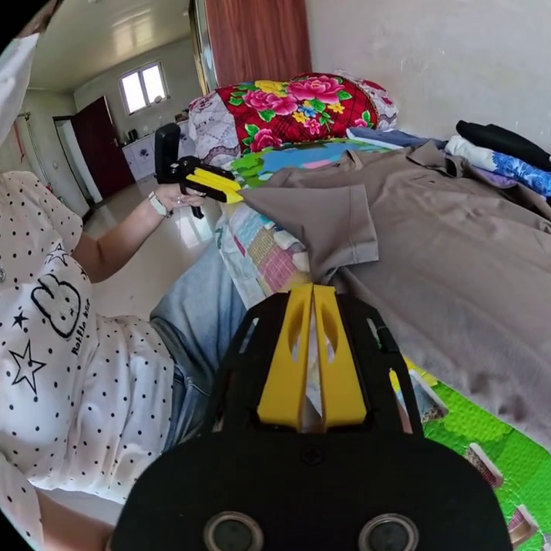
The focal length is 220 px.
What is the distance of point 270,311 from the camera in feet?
0.318

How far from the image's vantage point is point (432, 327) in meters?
0.187

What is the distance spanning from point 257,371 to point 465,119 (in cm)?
137.7

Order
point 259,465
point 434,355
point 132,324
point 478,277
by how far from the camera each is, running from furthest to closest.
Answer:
1. point 132,324
2. point 478,277
3. point 434,355
4. point 259,465

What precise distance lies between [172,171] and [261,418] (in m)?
0.514

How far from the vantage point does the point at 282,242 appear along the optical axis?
371mm

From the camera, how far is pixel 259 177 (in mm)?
673

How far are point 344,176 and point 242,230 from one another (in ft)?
1.026

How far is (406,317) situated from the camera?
20.6cm

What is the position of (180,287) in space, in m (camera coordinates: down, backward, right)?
(0.031, -0.610, -0.278)

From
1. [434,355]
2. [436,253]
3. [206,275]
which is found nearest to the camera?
[434,355]

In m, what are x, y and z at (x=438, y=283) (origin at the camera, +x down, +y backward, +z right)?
(0.008, -0.223, 0.205)

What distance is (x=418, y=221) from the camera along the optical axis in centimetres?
32.8

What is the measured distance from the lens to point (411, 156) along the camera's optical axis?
24.38 inches

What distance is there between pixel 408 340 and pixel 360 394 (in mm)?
171

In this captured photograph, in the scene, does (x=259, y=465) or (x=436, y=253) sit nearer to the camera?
(x=259, y=465)

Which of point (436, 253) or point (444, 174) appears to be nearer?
point (436, 253)

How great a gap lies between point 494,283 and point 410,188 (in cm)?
33.7

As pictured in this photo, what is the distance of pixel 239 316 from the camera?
58.1cm

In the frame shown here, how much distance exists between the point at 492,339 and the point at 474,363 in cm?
4.3

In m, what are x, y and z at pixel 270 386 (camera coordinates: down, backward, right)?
(0.036, -0.066, -0.002)

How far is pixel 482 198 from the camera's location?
35.3 centimetres

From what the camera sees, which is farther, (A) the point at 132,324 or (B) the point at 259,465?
(A) the point at 132,324
